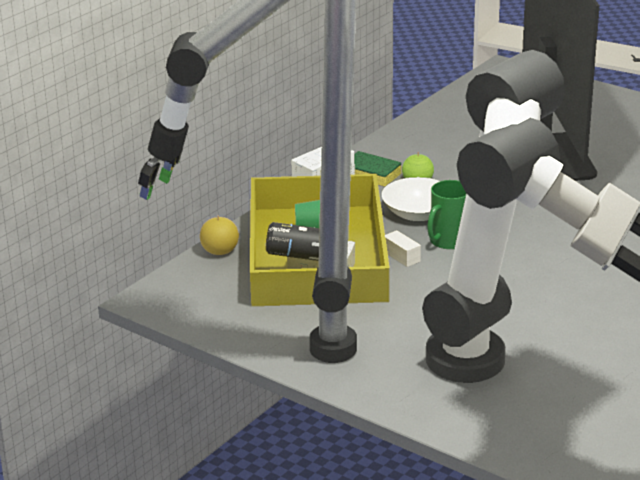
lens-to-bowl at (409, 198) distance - 3.25 meters
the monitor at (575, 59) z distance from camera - 3.12 meters
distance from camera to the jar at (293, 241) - 2.90 meters
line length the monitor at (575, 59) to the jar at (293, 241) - 0.71 meters
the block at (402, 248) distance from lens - 3.02 meters
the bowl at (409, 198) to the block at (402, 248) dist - 0.26 meters
